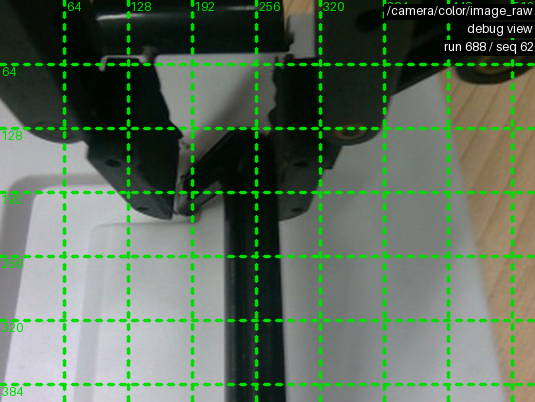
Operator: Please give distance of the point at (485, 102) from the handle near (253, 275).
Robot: approx. 14.0 centimeters
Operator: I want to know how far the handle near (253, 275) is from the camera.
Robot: approx. 6.4 centimeters
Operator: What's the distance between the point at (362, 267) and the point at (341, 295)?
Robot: approx. 1.1 centimeters
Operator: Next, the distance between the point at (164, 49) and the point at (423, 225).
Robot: approx. 10.3 centimeters
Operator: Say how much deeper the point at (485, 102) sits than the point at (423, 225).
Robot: approx. 3.8 centimeters
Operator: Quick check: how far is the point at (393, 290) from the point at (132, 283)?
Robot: approx. 7.7 centimeters
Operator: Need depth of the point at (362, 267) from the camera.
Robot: approx. 11.1 centimeters
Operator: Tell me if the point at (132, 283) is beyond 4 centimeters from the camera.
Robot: yes
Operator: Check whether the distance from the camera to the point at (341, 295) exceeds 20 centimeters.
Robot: no
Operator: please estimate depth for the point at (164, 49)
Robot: approx. 12.2 centimeters
